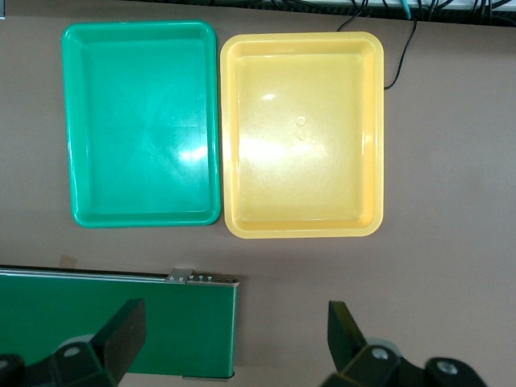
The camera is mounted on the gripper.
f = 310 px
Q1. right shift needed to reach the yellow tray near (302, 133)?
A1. yes

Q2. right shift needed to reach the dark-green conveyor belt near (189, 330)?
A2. no

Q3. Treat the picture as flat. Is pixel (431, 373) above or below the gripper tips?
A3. Pixel (431, 373) appears below the gripper tips in the picture.

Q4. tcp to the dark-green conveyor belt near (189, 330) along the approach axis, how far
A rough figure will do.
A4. Approximately 31 centimeters.

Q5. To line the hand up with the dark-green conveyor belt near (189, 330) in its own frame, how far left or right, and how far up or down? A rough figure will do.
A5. Shift 10 centimeters to the left and 19 centimeters down.

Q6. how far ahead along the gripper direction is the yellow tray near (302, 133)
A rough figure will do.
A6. Close to 39 centimeters.

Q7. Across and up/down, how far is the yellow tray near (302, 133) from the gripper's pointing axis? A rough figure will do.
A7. The sideways and vertical offset from the gripper's axis to the yellow tray near (302, 133) is 9 centimeters to the right and 12 centimeters up.

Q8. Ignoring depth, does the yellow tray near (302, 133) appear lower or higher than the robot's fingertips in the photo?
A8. The yellow tray near (302, 133) is higher in the photo.

